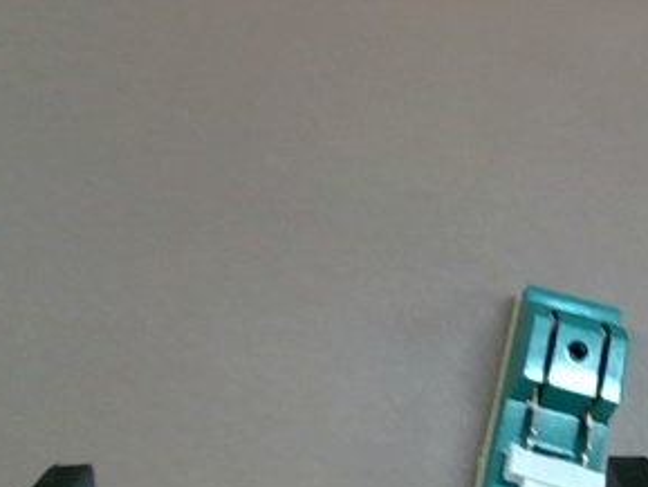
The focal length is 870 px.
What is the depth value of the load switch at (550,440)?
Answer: 34.2 centimeters.
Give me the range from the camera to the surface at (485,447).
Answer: 37.1 centimeters.
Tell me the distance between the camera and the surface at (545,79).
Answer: 42.5 centimeters.
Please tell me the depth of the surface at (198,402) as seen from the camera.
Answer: 38.0 centimeters.
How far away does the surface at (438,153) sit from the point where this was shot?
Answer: 41.3 centimeters.
